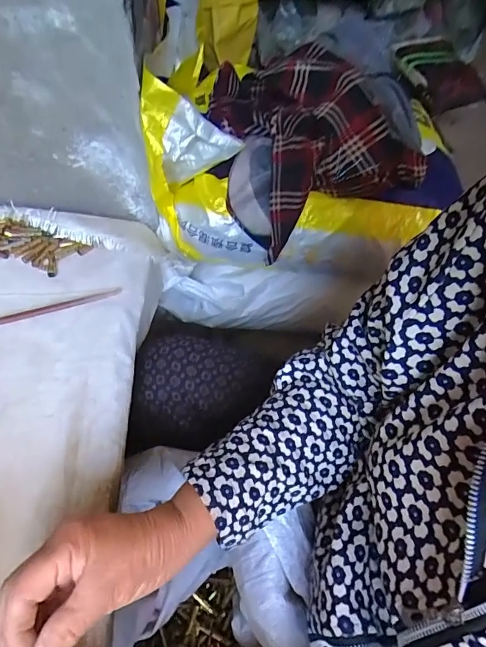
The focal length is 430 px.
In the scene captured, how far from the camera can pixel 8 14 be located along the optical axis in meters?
0.366

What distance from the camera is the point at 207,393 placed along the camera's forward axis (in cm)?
45.6

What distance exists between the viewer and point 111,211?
1.864 ft

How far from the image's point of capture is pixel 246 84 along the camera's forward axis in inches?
23.35

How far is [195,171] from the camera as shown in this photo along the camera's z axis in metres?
0.544

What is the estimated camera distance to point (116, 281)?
0.496 metres

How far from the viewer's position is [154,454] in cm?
46.3

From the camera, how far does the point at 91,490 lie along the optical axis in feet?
1.196

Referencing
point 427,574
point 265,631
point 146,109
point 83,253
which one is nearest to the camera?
point 427,574

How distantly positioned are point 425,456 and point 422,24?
7.015 ft

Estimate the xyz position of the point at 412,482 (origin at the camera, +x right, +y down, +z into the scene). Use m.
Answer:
(0.106, 0.099, 0.269)

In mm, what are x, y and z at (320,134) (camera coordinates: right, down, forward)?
(88, -215, 490)

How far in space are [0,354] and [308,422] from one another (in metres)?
0.322

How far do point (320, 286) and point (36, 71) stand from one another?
44.3 centimetres

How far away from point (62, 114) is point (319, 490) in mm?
462

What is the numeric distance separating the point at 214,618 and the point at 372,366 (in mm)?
408

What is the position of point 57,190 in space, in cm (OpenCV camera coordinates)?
(-23.0, -16.5, 53.6)

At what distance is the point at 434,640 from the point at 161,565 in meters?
0.163

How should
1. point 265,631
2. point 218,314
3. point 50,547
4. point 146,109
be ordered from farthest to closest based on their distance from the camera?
point 218,314, point 146,109, point 265,631, point 50,547

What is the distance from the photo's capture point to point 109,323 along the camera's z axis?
0.459 meters

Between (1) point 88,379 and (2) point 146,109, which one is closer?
(1) point 88,379

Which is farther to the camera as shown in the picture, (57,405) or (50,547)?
(57,405)
